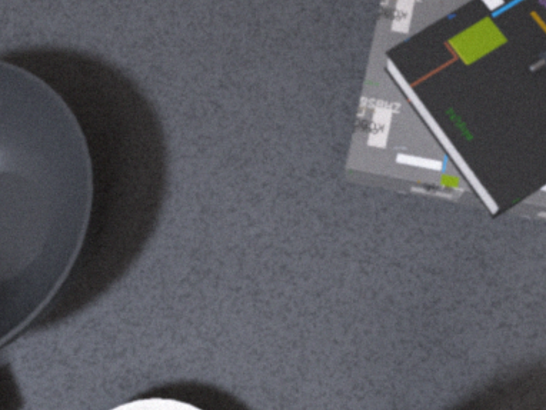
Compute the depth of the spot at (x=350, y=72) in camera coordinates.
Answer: 485 mm
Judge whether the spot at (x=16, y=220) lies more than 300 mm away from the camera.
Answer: Yes
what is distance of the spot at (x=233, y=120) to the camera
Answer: 488 mm
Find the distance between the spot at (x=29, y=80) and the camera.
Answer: 437 mm
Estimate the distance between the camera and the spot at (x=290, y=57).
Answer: 493 mm
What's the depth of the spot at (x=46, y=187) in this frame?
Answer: 488 mm
